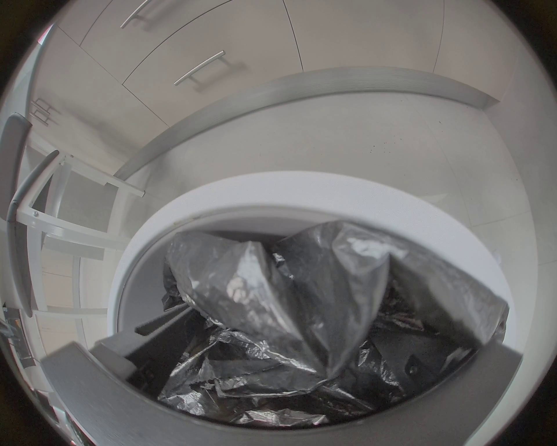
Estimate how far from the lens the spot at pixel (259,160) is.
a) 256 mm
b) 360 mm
b)
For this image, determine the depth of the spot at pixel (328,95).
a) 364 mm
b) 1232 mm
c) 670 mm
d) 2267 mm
a)
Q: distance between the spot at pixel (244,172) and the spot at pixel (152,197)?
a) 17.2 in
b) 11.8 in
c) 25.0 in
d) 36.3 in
a)
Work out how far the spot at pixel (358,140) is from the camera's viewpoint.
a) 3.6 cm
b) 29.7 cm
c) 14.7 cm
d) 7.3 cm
b)
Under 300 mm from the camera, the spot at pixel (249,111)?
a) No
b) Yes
a)
